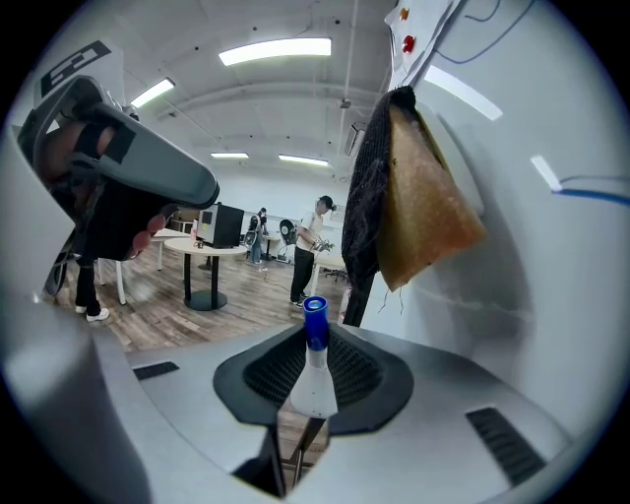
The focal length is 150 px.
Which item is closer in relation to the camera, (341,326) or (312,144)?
(341,326)

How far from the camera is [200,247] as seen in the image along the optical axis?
1.320 meters

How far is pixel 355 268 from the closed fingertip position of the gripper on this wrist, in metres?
0.075

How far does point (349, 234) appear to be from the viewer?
0.057m

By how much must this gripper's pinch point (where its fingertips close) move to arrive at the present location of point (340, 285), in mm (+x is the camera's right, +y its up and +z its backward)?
(541, -823, -3399)

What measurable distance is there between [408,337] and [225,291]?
254.9 cm

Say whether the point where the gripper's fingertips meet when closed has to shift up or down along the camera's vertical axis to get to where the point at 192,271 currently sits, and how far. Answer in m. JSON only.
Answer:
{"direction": "down", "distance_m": 0.374}

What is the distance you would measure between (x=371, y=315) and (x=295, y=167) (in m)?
5.111

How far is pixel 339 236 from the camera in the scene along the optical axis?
4.646 meters

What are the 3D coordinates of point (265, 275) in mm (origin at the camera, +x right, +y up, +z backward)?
(-1197, -576, -3232)

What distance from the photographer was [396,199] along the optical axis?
0.141 feet

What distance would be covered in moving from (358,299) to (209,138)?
5414 mm

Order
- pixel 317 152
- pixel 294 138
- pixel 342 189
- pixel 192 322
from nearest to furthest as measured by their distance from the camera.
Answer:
1. pixel 192 322
2. pixel 294 138
3. pixel 317 152
4. pixel 342 189

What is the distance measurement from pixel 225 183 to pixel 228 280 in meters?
3.694

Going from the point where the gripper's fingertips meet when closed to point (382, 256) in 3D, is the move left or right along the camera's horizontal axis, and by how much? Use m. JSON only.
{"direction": "right", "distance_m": 0.030}

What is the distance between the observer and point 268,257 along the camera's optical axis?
4629 mm

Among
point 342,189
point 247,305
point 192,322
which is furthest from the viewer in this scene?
point 342,189

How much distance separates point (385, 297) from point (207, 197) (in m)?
0.164

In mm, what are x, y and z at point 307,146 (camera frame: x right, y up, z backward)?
(-264, 2637, -3316)

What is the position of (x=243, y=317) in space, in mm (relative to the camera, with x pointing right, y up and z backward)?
(-902, -822, -1597)

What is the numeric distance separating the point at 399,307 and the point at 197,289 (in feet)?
8.727

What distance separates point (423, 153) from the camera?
36 mm

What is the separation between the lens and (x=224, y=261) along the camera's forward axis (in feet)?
11.303

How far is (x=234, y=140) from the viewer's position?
325.0 centimetres

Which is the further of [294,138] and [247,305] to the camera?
[294,138]

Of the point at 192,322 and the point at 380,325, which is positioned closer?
the point at 380,325

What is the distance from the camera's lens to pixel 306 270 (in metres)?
2.064
